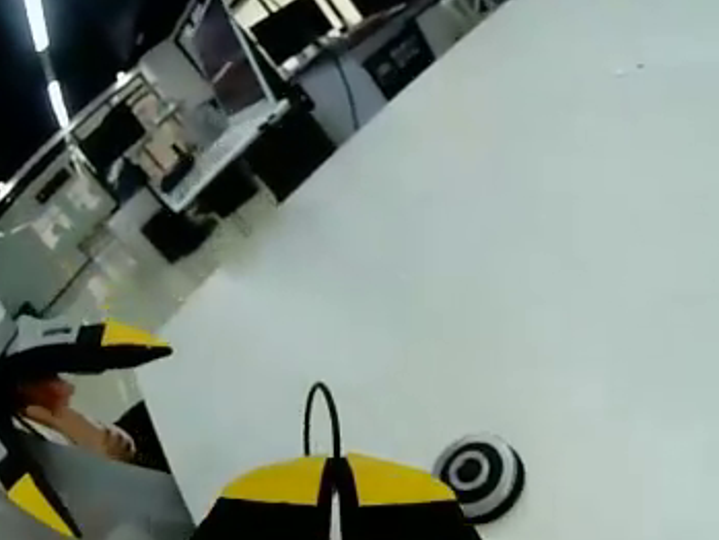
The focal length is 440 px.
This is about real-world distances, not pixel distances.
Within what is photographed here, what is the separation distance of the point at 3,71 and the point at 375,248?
160.35 inches

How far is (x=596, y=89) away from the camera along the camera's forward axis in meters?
0.388

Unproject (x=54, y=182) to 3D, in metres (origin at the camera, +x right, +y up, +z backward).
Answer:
(-3.521, 0.959, -4.076)

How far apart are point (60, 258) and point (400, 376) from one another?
5206mm

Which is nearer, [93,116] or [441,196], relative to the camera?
[441,196]

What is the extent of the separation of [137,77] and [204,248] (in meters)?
2.638

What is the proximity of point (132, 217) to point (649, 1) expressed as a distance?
3572 millimetres

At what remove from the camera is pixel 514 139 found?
41.5 centimetres

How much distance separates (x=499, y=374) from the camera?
0.237 metres

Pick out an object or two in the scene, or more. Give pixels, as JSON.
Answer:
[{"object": "thin black rubber ring", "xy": [320, 427]}]

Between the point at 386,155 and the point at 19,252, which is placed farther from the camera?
the point at 19,252

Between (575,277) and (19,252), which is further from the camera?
(19,252)

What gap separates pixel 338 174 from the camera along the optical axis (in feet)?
2.048

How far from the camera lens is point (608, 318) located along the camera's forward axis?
0.709 feet

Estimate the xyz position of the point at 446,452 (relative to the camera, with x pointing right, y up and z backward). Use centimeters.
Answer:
(4.3, -9.0, -19.9)

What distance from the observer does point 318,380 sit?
0.320m

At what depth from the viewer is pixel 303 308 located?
41.0 cm

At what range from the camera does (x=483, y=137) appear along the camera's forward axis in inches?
17.89
